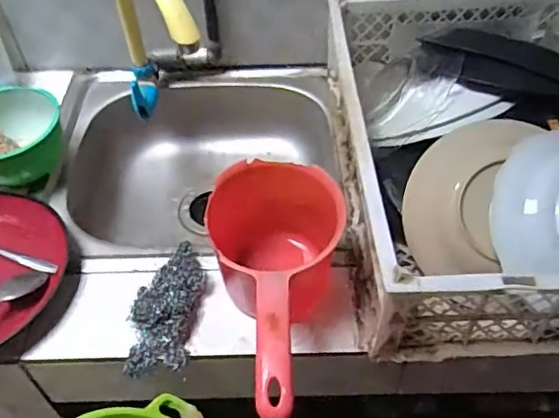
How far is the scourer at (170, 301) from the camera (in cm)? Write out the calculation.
Edges: (182, 241), (148, 370)
Real span ≈ 14.2 cm
Apparent span = √((182 - 148)² + (370 - 241)²) = 133 px
Focal length ≈ 550 px
Distance from the camera = focal length × real span / apparent span = 550 × 14.2 / 133 = 58.7 cm
